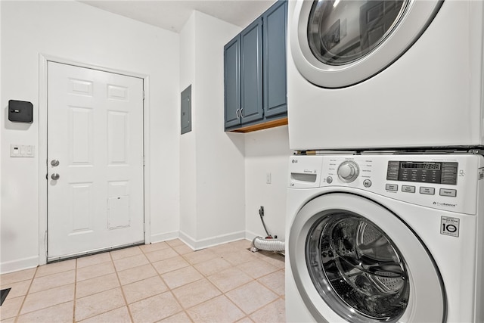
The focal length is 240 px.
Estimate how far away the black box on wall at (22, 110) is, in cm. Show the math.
Edges: (7, 111), (33, 111)
Physical size ≈ 21.4 cm
Size in pixels = 33 − 7 = 26 px
Distance from the camera = focal length × physical size / size in pixels = 240 × 21.4 / 26 = 197.5 cm
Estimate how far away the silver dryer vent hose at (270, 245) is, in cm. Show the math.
Edges: (251, 244), (285, 245)
Physical size ≈ 30.5 cm
Size in pixels = √((285 − 251)² + (245 − 244)²) = 34 px
Distance from the camera = focal length × physical size / size in pixels = 240 × 30.5 / 34 = 215.3 cm
